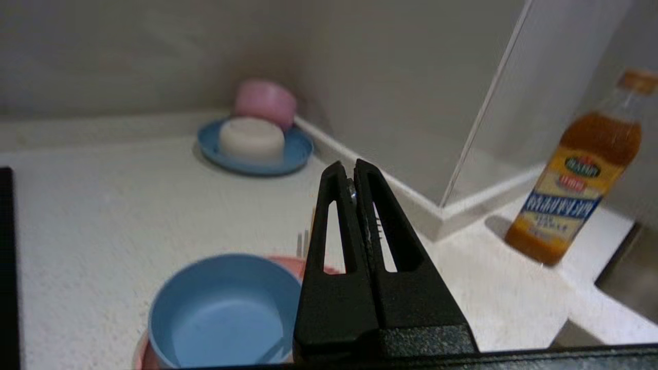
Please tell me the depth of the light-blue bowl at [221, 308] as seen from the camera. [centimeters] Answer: 28.6 cm
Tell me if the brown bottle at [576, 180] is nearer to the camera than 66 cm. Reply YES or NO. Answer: YES
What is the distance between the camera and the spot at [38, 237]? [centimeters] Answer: 34.2 cm
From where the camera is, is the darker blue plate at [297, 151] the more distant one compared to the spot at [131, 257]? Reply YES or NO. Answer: YES
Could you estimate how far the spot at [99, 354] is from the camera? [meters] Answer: 0.253 m
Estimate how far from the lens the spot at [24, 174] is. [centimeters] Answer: 43.0 cm
